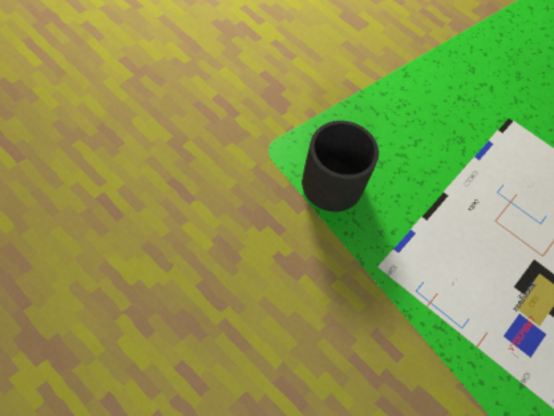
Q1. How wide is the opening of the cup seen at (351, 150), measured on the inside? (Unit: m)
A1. 0.048 metres

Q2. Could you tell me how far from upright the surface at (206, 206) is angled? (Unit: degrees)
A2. 90°

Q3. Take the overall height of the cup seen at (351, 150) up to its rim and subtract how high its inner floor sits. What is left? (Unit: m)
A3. 0.053 metres

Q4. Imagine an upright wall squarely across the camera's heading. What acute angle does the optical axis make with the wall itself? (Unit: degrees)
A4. 29°

